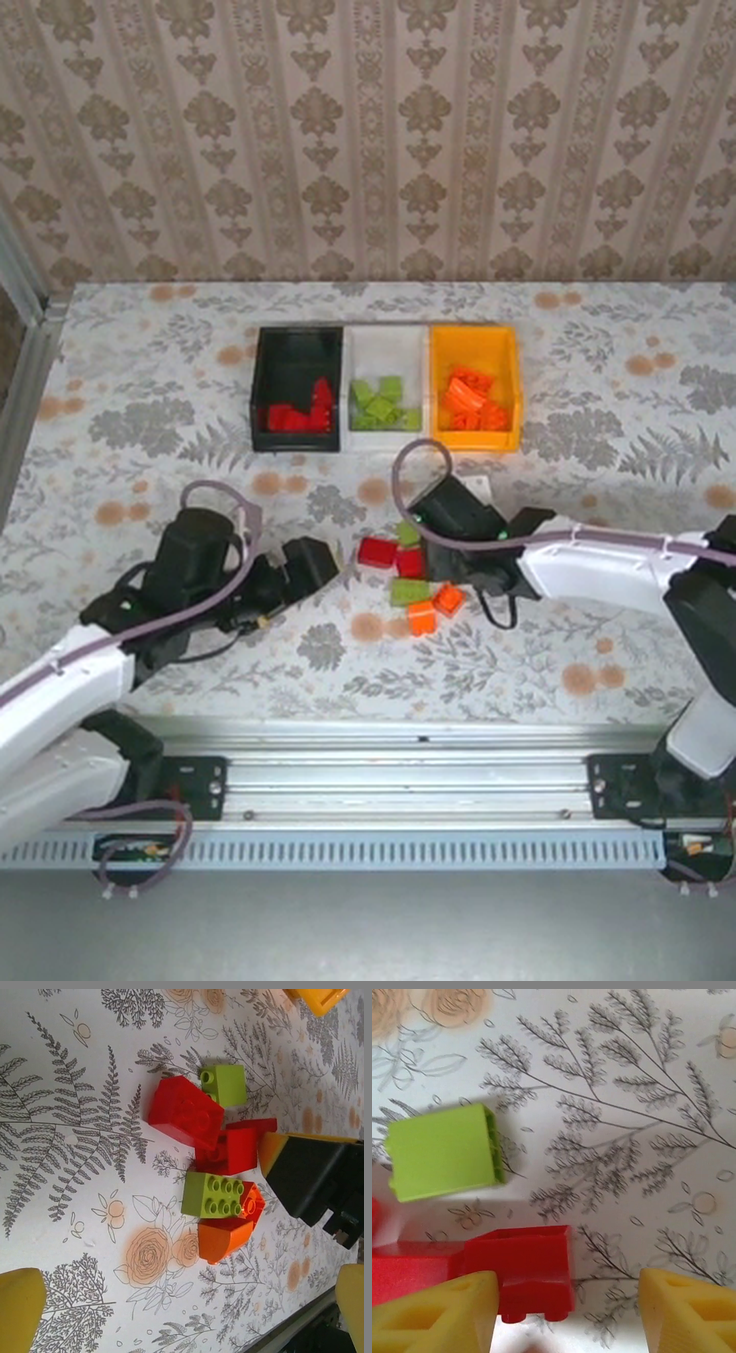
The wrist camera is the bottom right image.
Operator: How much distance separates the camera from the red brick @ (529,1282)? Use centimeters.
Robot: 9.1
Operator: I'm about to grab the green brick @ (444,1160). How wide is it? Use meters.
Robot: 0.041
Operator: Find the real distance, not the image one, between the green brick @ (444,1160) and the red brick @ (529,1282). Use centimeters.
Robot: 5.4
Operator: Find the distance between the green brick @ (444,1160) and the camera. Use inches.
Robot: 4.3
